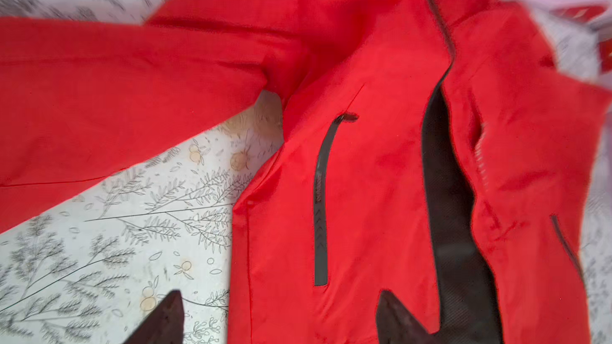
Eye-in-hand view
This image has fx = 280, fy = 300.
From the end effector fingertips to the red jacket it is 32.6 cm.
